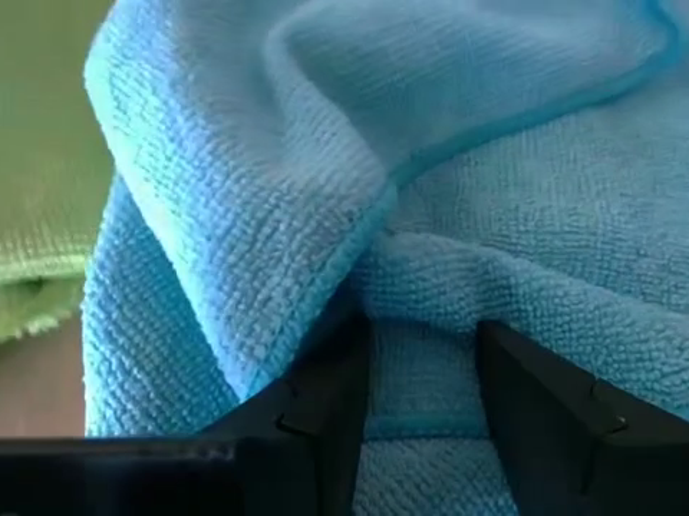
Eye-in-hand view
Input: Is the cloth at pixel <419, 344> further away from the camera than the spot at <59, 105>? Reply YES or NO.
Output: NO
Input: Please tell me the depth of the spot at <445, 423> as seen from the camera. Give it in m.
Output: 0.097
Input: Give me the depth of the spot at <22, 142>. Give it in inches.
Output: 5.0
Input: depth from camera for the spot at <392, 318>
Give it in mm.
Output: 101
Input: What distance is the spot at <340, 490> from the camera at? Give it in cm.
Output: 7.4
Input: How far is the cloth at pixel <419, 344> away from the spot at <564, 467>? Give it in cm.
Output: 4.3
